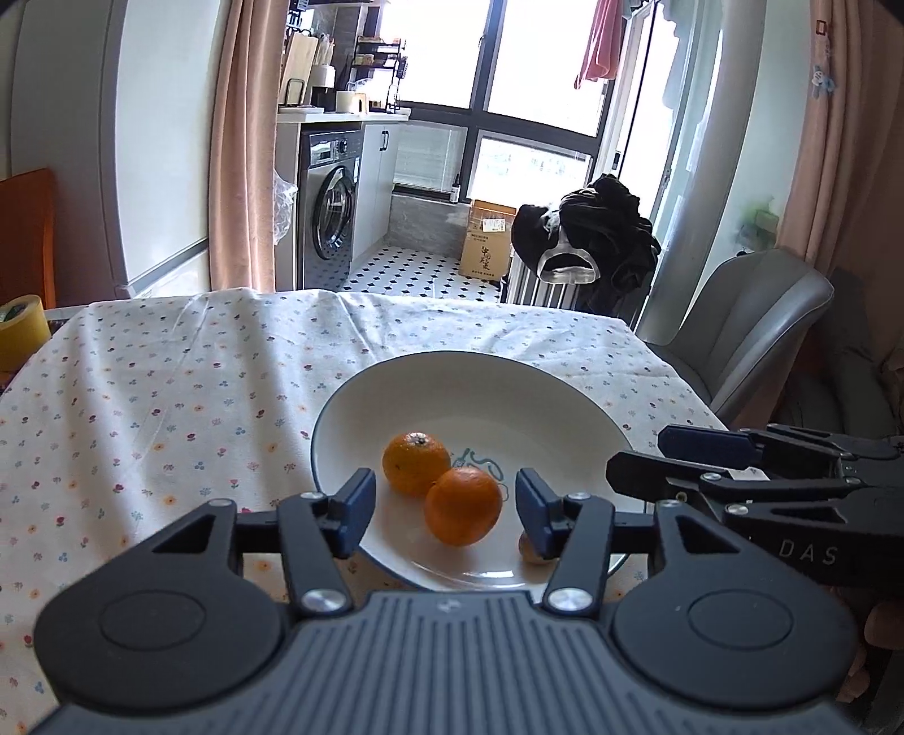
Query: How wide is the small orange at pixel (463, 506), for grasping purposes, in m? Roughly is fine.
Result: 0.04 m.
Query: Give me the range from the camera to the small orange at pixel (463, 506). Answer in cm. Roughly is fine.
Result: 21 cm.
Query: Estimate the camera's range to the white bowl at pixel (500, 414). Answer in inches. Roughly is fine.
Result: 12 in.
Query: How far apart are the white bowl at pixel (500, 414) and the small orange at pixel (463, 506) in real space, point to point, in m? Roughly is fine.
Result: 0.12 m.
